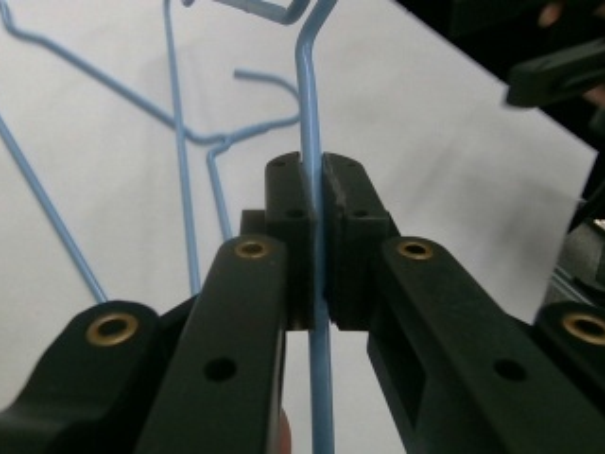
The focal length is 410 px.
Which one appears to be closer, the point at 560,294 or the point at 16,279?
the point at 16,279

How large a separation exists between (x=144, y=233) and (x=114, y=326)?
173mm

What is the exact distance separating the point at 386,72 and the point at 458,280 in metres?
0.354

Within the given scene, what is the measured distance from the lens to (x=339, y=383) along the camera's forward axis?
22.2 centimetres

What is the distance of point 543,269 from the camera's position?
0.324 m

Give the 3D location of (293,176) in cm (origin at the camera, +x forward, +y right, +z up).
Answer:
(10.1, -0.2, 1.2)

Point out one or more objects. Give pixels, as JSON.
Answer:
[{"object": "blue hanger", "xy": [309, 142]}]

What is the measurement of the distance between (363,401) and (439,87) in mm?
308

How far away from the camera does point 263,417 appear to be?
0.148ft

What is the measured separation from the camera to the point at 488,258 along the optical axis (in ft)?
1.017

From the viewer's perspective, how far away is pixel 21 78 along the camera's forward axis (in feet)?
0.802

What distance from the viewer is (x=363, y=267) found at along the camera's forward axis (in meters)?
0.085

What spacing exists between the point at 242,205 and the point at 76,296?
10.6cm

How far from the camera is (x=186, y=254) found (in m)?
0.227

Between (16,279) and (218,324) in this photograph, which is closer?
(218,324)

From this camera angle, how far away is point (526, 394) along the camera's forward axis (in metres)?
0.048

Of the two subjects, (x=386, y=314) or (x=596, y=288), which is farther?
(x=596, y=288)

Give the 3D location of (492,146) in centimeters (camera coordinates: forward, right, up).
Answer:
(38.2, 17.4, 7.4)
